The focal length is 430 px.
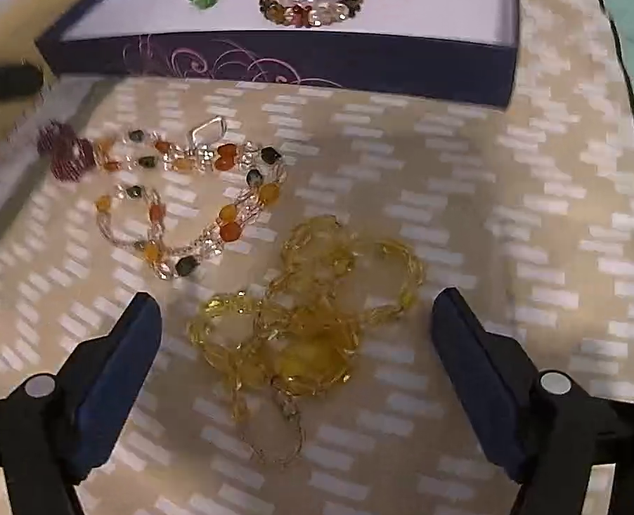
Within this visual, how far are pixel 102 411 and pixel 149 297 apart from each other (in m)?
0.037

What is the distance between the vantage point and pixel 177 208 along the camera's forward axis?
165 millimetres

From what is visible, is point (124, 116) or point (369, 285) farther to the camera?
point (124, 116)

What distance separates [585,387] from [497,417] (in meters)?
0.048

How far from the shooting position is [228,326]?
0.136 m

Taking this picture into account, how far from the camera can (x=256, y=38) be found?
17.0 centimetres

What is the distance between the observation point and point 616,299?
11.2 centimetres

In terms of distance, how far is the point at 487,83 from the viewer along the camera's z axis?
151mm

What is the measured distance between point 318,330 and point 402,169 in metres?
0.067

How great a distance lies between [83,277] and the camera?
0.155m

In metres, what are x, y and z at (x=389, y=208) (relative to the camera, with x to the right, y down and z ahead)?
(0.025, -0.017, 0.147)

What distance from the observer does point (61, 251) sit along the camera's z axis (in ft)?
0.539

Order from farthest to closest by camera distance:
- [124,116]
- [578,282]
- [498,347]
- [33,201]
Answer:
[124,116] > [33,201] > [578,282] > [498,347]

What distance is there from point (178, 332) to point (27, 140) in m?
0.178

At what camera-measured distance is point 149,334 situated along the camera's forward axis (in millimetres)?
105

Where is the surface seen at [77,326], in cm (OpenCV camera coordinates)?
(-8.9, 2.9, 14.4)

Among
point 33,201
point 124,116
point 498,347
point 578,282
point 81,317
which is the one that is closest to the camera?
point 498,347

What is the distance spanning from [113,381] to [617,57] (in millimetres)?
239

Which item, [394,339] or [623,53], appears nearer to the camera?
[394,339]

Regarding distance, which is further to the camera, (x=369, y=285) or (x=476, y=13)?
(x=476, y=13)

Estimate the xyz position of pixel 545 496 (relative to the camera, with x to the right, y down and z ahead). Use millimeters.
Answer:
(35, 38, 53)

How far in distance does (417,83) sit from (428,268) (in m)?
0.081

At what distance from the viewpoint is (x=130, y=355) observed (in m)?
0.092
